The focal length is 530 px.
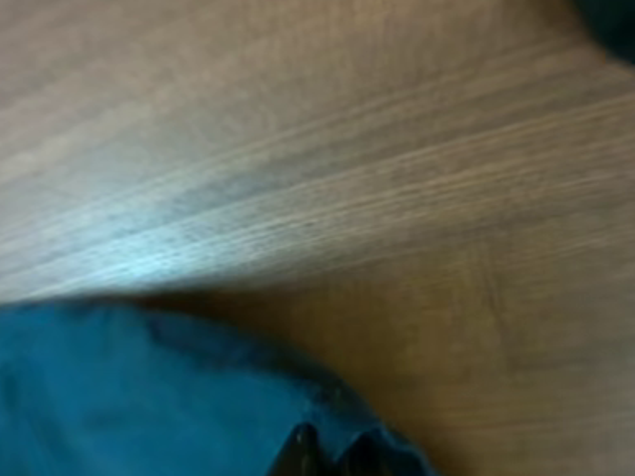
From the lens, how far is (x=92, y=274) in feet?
0.949

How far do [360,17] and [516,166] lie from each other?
93mm

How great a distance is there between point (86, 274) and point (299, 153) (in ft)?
0.454

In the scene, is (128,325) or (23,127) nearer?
(128,325)

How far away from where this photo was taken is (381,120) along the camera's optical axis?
0.755 feet

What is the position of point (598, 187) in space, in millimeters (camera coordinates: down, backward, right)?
(-19, -201, 109)

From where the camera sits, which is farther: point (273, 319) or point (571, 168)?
point (273, 319)

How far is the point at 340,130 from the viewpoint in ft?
0.777

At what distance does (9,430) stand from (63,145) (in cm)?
16.8

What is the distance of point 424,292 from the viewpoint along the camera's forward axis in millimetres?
227

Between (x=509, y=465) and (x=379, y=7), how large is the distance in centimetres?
20.1

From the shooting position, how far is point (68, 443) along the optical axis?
0.962ft

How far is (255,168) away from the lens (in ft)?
0.828

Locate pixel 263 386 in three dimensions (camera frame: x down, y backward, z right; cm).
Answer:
(6.7, -24.0, -2.4)

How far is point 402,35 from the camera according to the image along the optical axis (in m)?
0.225

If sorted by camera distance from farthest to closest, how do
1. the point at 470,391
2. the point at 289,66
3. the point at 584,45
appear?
1. the point at 289,66
2. the point at 470,391
3. the point at 584,45

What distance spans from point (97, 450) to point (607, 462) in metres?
0.249

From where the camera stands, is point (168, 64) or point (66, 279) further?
point (66, 279)

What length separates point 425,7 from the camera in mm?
221

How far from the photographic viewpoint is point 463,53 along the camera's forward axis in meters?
0.217

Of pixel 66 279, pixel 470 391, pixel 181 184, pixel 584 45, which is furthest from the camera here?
pixel 66 279

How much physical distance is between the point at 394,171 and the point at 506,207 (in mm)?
49

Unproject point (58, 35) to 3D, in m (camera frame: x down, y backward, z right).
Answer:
(-0.108, -0.289, -0.137)
